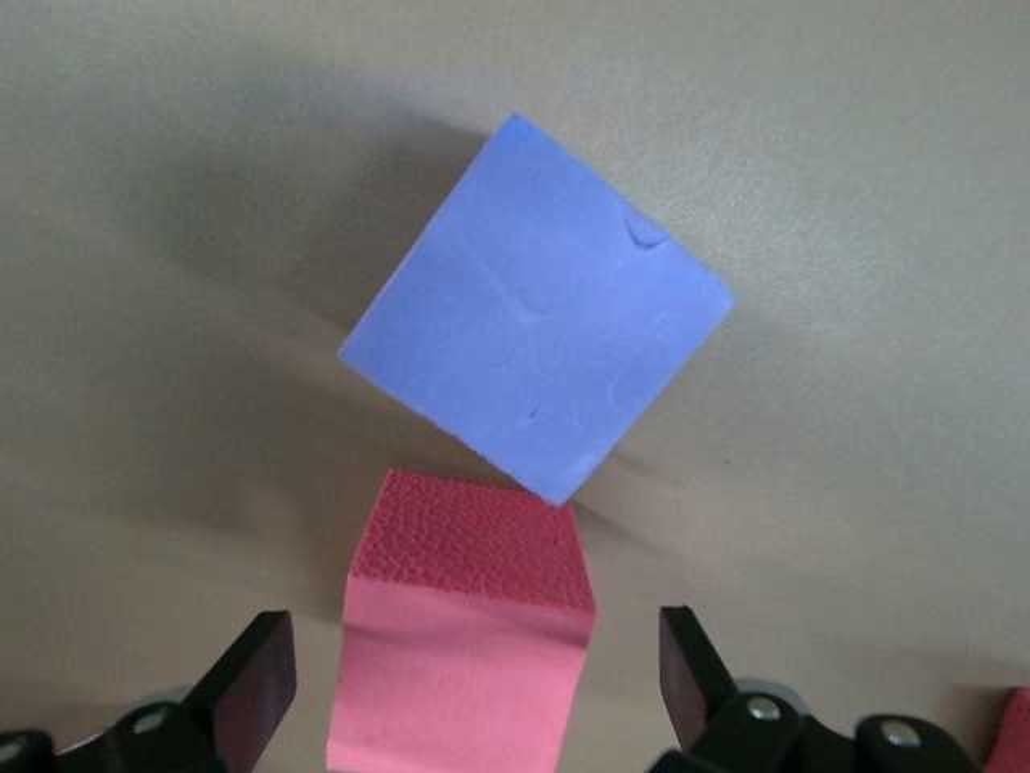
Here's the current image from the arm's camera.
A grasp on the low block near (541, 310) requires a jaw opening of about 5.7 cm.
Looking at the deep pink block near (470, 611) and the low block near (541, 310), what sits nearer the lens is the low block.
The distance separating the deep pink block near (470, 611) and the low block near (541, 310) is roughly 7.2 cm.
